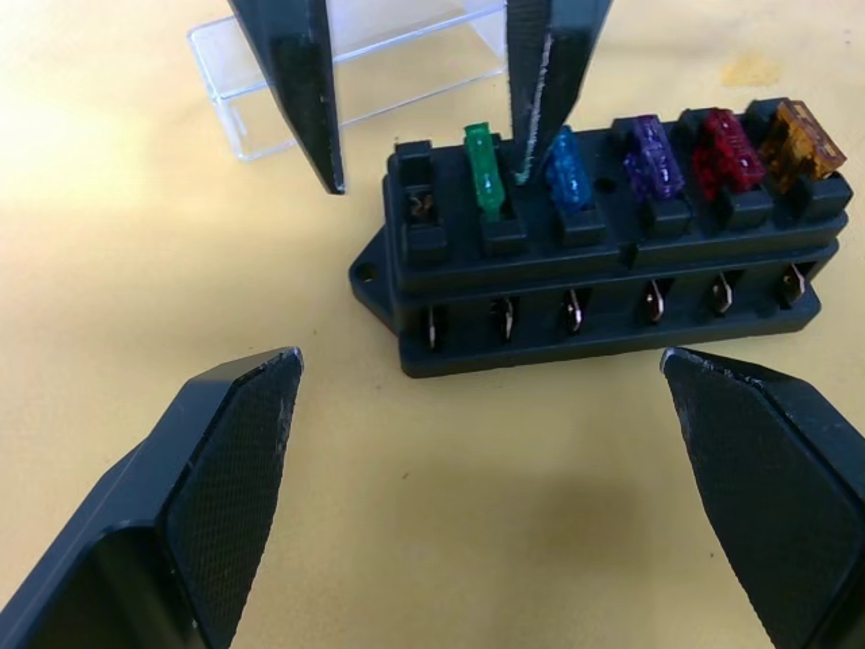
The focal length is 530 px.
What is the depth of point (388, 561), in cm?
10.6
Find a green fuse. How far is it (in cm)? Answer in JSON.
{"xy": [479, 141], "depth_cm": 11.7}
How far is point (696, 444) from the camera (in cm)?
9.1
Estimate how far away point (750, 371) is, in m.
0.08
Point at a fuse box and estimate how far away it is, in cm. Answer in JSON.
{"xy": [658, 235], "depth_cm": 11.1}
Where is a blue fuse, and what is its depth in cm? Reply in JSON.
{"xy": [569, 183], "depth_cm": 11.0}
